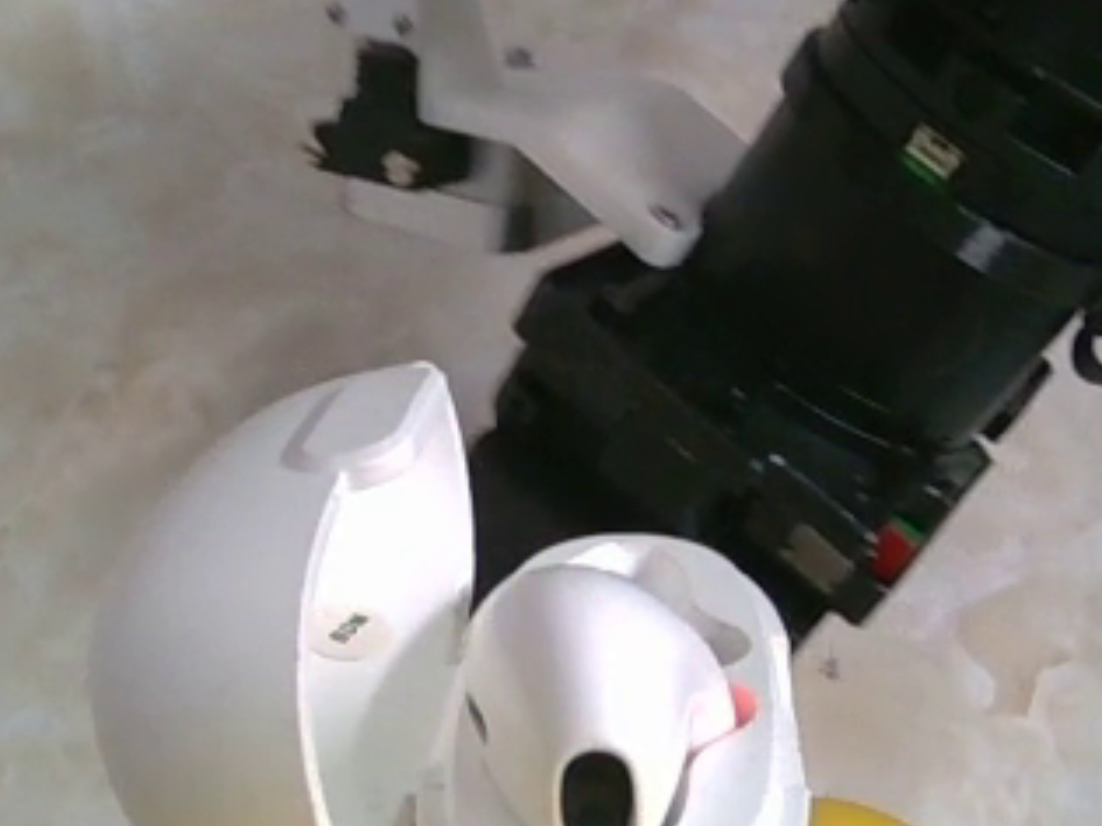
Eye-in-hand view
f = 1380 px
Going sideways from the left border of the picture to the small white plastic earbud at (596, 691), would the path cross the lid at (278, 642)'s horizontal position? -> Yes
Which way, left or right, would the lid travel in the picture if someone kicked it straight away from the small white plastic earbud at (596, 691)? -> Left
